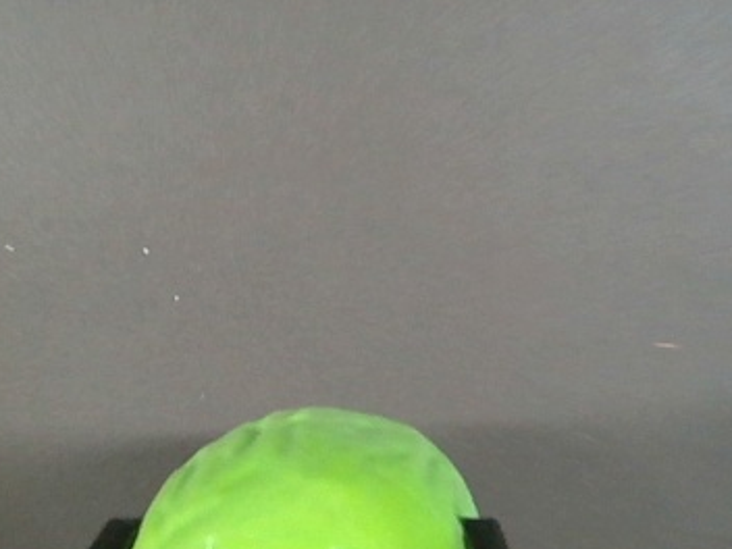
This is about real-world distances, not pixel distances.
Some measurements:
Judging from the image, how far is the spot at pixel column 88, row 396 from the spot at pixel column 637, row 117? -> 19.6 cm
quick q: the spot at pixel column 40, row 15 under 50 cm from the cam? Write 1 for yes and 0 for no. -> 1
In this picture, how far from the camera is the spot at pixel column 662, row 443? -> 26.0 cm
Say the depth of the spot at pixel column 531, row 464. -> 25.8 cm
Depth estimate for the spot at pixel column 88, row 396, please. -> 25.3 cm
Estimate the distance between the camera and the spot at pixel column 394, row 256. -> 25.6 cm
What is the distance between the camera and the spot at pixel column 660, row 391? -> 25.9 cm
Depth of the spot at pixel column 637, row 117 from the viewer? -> 25.9 cm
